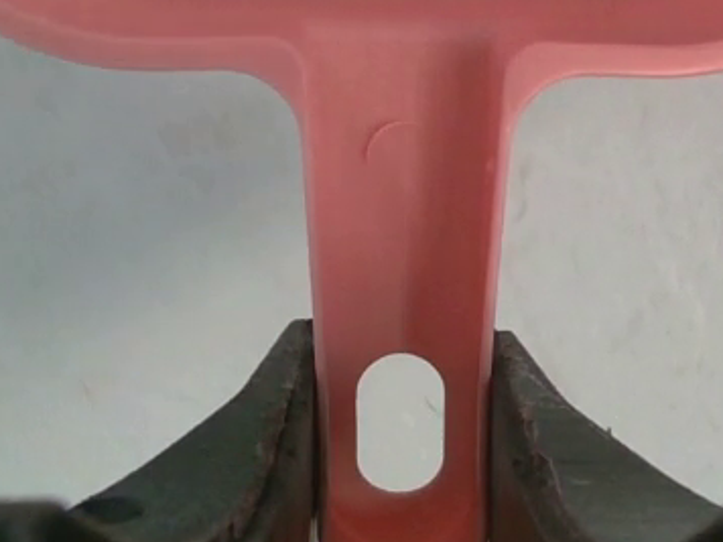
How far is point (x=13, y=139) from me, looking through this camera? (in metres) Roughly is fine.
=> about 0.24 metres
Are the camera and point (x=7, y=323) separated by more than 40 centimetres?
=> no
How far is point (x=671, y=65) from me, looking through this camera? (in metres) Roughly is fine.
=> about 0.10 metres
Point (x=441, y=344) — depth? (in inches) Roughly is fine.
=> about 5 inches
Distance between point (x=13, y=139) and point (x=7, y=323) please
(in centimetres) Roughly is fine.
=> about 5 centimetres
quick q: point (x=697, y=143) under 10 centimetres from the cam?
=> no
